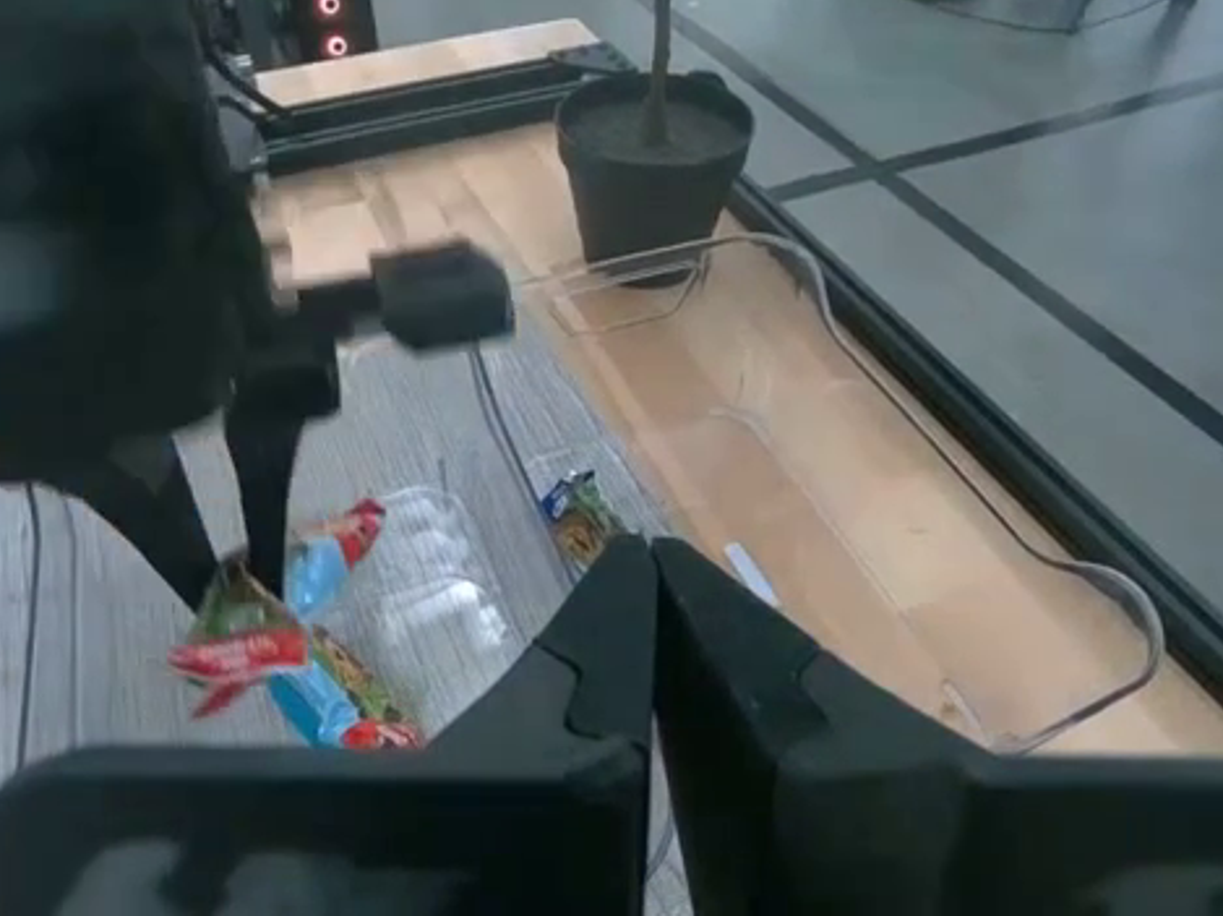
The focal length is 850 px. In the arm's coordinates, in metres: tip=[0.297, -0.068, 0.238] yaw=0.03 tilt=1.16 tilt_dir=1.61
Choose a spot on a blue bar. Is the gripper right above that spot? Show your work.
Blue bar: pixel (348, 687)
Spot straight below the gripper: below the image
Error right in the image ≈ -0.102 m
Error up in the image ≈ 0.110 m
Image right, in the arm's axes = (cos(yaw), sin(yaw)) = (cos(0.03), sin(0.03)) = (1.000, 0.030)
Image up, in the arm's axes = (-sin(yaw), cos(yaw)) = (-0.030, 1.000)
Move = error right × image right + error up × image up = -0.102 × (1.000, 0.030) + 0.110 × (-0.030, 1.000) = (-0.105, 0.107) m
Goal = tip + move = (0.297, -0.068) + (-0.105, 0.107) = (0.192, 0.039) m
Length of the move = √((-0.105)² + 0.107²) = 0.150 m
Lined up (within 0.02 m)? 0.150 ≥ 0.02, so no
